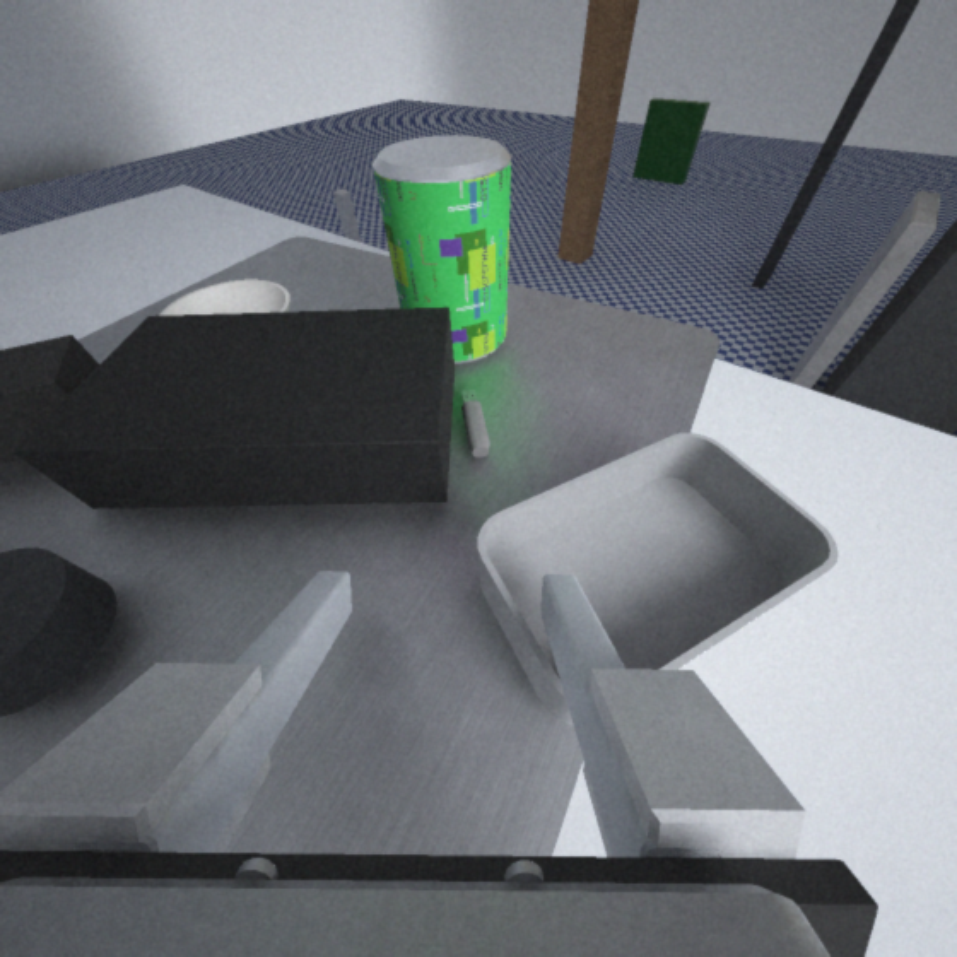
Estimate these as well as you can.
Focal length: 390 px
**Question:** How far the fingers are from the cylinder located at (46,624)?
[A] 3.1 inches [B] 18.7 inches [C] 5.6 inches [D] 10.3 inches
**Answer:** [C] 5.6 inches

**Question:** How far the fingers are from the can located at (450,233)?
[A] 3.5 inches [B] 7.2 inches
**Answer:** [B] 7.2 inches

**Question:** Determine whether the box located at (260,412) is within 2 inches of the end-effector fingertips.
[A] Yes [B] No
**Answer:** [B] No

**Question:** Need the left-right offset of the tray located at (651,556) wrt the fingertips.
[A] 3.5 inches to the left [B] 3.5 inches to the right
**Answer:** [B] 3.5 inches to the right

**Question:** If the jaws kept going straight ahead, would they pass within 1 inch of pixel (434,522)?
[A] Yes [B] No
**Answer:** [A] Yes

